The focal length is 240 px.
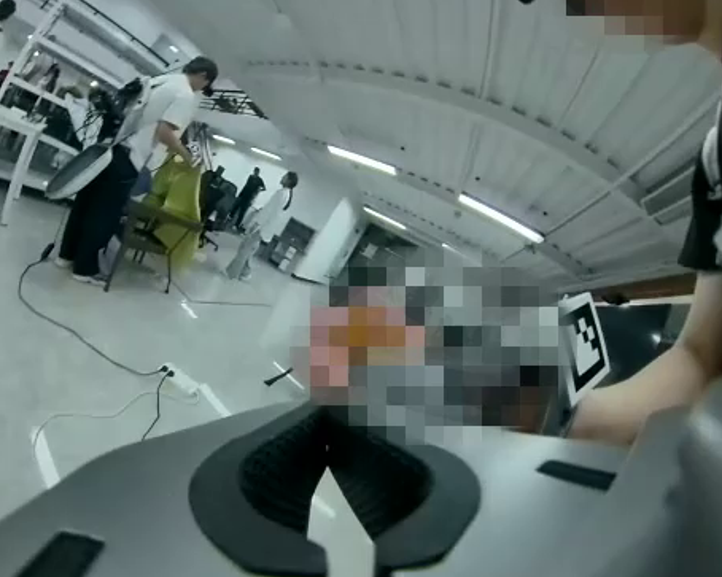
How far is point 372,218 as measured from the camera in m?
4.867

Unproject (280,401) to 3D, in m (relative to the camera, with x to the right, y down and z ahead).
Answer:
(-0.469, 0.690, 1.320)

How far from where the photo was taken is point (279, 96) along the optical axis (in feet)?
10.027

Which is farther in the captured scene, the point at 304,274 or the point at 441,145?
the point at 304,274

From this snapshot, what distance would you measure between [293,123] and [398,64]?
2.803 metres

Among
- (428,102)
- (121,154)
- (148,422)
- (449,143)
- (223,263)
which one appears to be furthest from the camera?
(223,263)

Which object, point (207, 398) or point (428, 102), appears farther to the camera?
point (428, 102)

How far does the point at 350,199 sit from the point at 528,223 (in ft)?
10.554

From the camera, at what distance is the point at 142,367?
2.743ft

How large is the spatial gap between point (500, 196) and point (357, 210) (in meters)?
2.686

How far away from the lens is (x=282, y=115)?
3.630 metres

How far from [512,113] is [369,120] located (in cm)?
188.3

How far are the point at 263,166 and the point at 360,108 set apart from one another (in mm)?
3142

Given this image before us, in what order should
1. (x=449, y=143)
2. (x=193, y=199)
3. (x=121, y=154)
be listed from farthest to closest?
(x=449, y=143) → (x=193, y=199) → (x=121, y=154)

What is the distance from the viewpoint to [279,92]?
2964 mm

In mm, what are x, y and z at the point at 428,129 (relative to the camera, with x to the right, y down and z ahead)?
(851, -1870, 2542)

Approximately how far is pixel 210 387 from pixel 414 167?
3.824m

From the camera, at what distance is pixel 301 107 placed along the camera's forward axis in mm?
3218

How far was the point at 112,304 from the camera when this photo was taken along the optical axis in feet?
3.253

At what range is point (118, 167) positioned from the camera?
83.4cm

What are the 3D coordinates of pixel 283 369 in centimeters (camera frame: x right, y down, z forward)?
(-56.3, 61.2, 168.0)

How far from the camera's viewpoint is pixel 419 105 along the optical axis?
7.302 ft

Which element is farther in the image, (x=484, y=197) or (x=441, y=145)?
(x=484, y=197)
